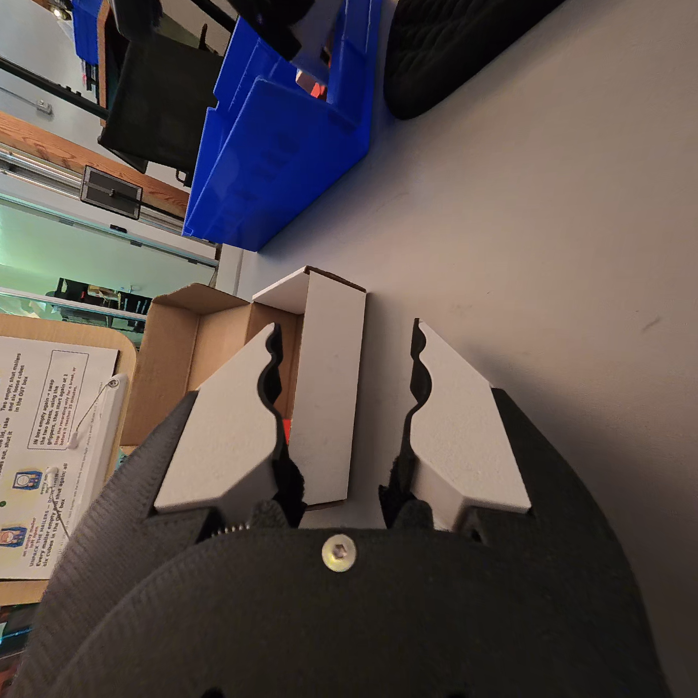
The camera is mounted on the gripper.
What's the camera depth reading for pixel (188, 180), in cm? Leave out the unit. 210.5
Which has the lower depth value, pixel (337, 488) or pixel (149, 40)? pixel (337, 488)
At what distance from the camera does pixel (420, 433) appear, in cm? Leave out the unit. 7.6
